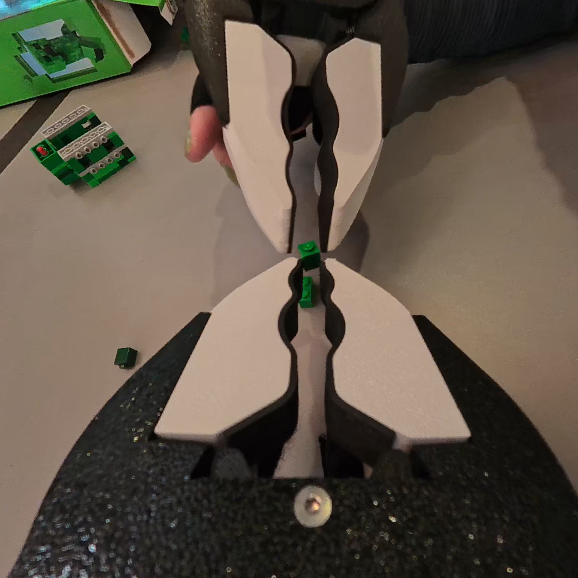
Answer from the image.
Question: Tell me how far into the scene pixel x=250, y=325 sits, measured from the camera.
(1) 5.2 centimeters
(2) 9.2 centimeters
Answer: 2

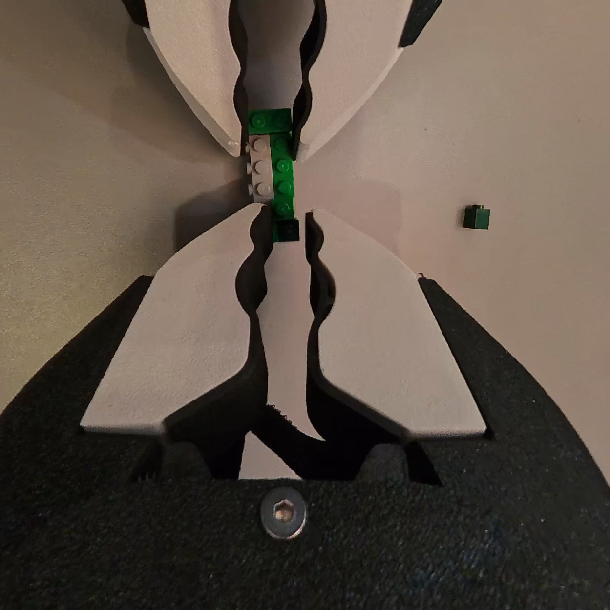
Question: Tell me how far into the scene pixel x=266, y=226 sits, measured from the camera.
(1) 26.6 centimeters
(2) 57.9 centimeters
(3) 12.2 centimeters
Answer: 3

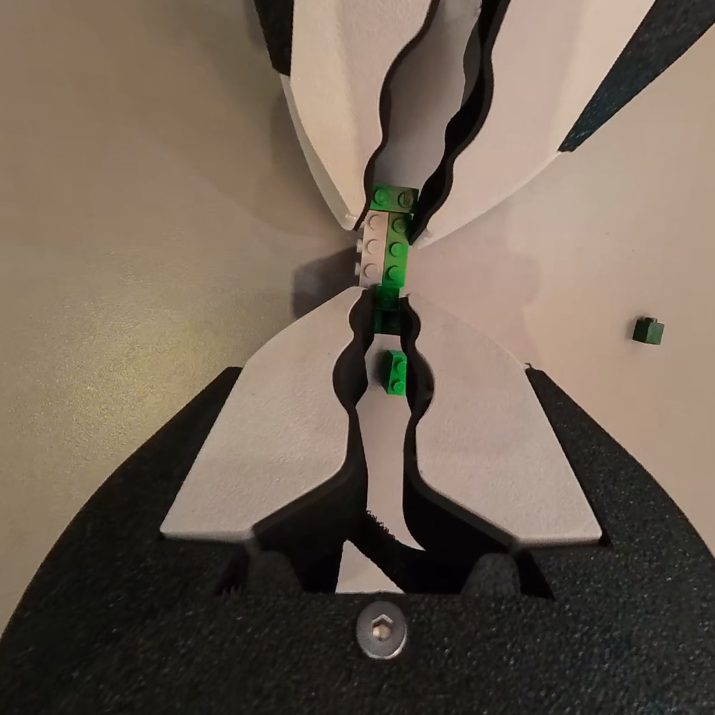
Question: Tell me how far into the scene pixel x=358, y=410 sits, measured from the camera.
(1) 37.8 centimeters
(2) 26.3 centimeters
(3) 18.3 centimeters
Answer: 3

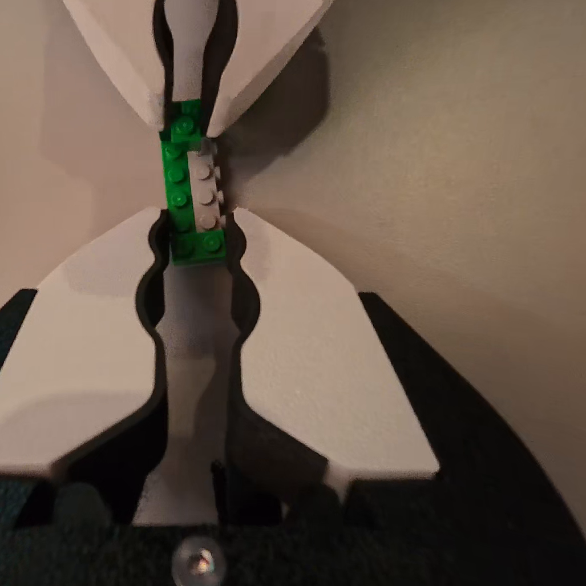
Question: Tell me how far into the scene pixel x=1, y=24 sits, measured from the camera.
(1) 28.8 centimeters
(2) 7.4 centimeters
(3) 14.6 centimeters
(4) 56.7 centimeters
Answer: 3

